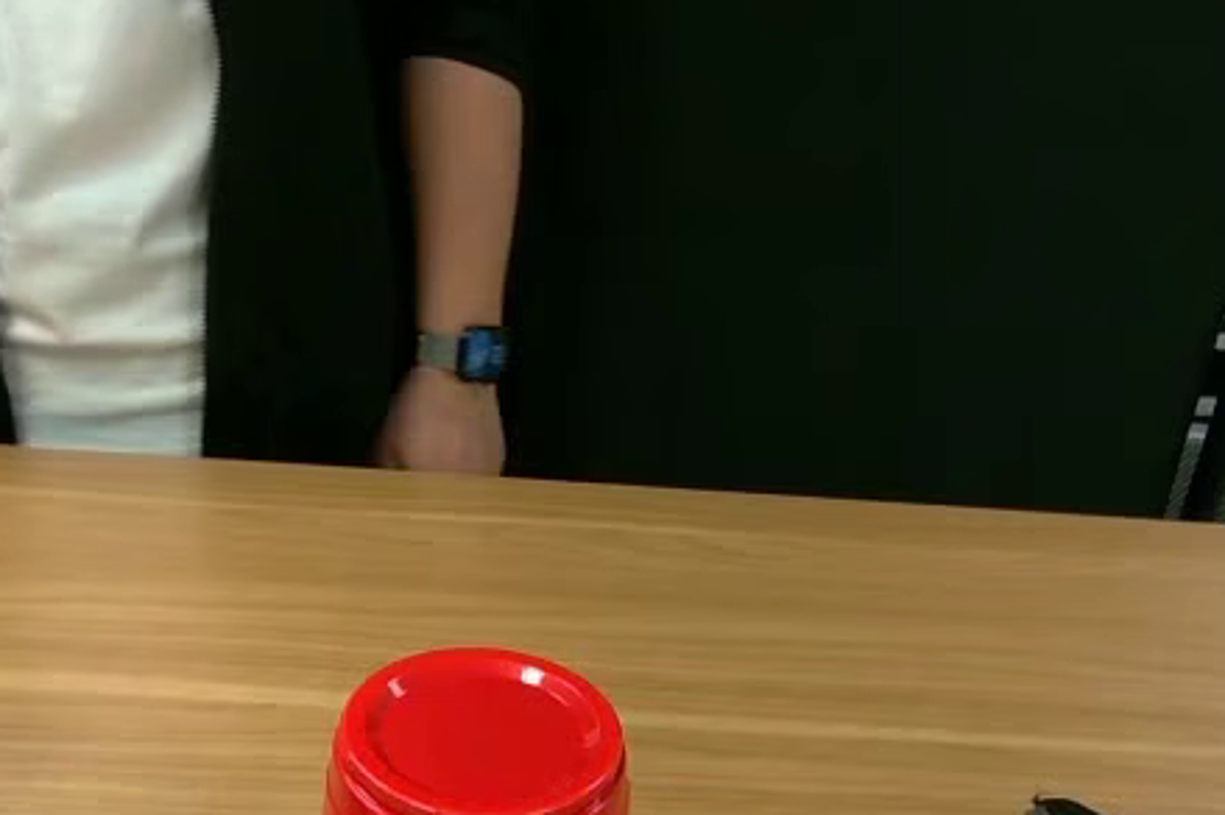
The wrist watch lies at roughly 65.2 centimeters from the camera.
